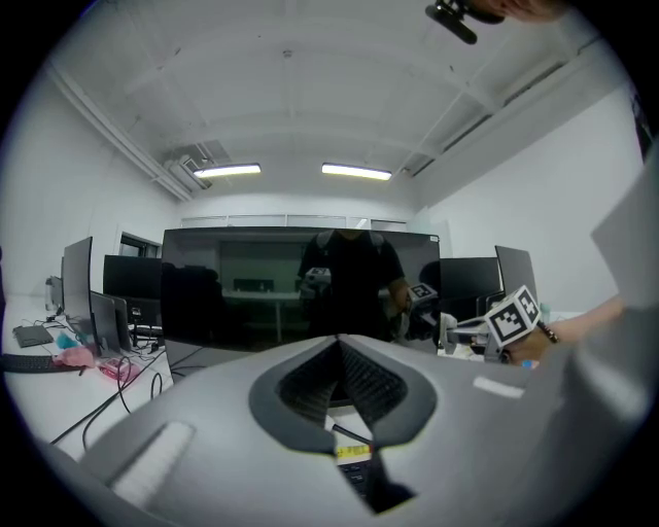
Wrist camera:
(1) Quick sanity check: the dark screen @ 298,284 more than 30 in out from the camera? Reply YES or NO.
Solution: NO
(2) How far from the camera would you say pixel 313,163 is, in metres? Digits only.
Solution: 2.983
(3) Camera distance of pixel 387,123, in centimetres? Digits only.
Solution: 200.8
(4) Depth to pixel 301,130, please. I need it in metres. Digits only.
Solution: 2.003
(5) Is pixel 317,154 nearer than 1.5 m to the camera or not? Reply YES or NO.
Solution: NO
